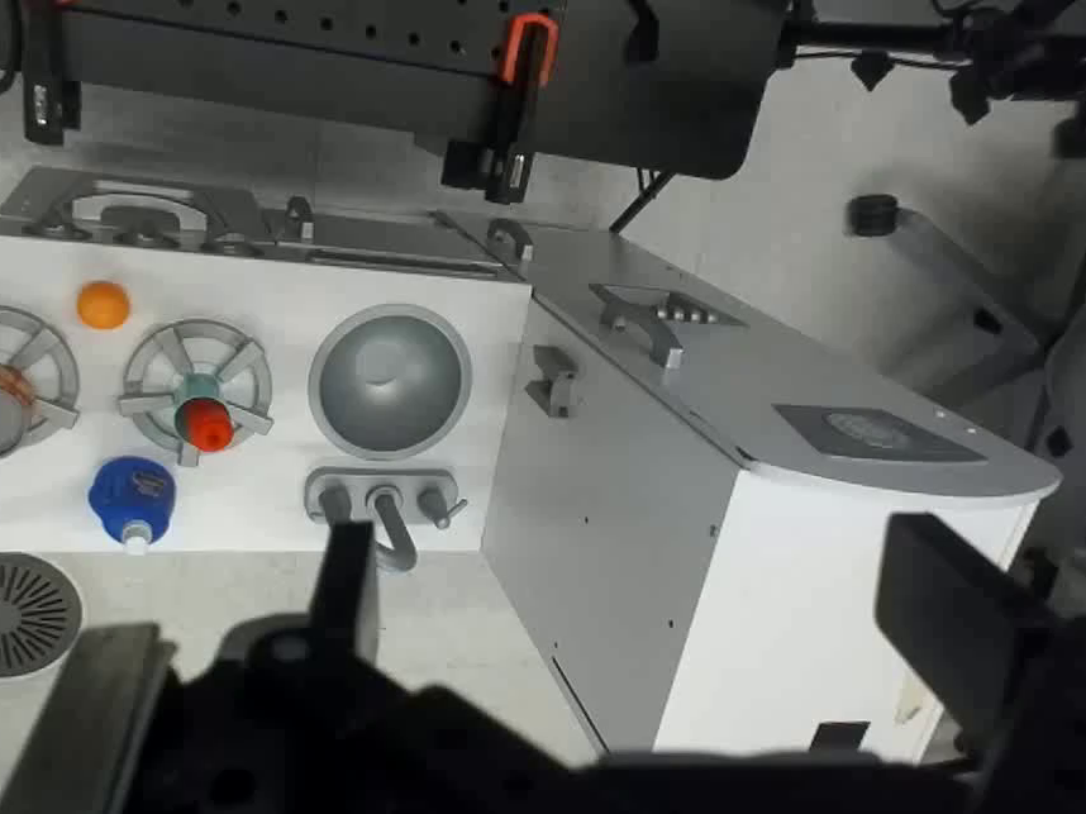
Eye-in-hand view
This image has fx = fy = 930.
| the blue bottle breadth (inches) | 3.5 |
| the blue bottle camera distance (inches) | 33.7 |
